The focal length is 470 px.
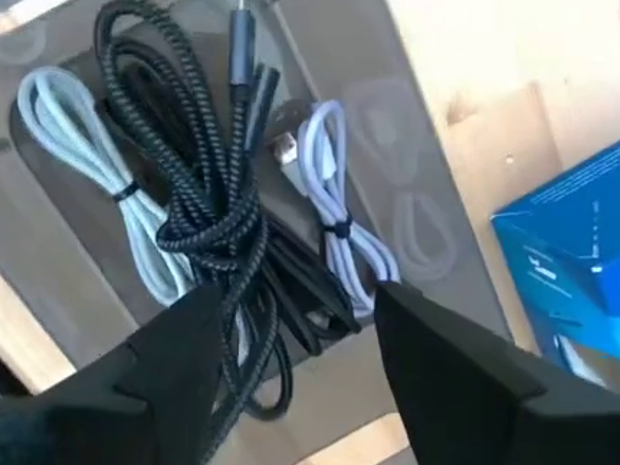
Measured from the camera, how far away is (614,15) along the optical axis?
23.1 centimetres

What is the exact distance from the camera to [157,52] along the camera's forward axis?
0.164 meters

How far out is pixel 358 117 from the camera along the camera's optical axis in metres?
0.218

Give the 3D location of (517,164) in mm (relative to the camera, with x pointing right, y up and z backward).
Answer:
(102, 34, -243)

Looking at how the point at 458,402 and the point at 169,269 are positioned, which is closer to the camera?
the point at 458,402

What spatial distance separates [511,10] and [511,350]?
0.196 meters

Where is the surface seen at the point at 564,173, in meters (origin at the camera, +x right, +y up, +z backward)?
(0.128, 0.030, -0.249)

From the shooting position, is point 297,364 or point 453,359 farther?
point 297,364

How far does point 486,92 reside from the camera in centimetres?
22.8

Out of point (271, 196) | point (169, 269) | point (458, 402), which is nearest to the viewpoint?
point (458, 402)

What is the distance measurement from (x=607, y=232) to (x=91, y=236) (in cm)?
22.2

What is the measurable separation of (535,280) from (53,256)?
0.753ft

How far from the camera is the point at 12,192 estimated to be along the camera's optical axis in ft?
0.625

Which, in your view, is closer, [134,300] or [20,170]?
[20,170]

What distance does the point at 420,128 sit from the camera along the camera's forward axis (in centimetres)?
22.6

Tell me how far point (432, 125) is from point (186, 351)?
0.620ft

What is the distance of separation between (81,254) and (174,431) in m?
0.169

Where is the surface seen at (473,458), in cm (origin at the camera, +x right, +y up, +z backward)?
(2.4, -3.3, -7.2)

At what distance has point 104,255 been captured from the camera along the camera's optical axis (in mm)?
208

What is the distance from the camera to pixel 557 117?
0.240 metres

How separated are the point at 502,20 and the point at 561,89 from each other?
4.7cm

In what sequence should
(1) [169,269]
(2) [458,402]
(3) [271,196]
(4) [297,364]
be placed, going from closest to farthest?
(2) [458,402] < (1) [169,269] < (3) [271,196] < (4) [297,364]

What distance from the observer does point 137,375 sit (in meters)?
0.060
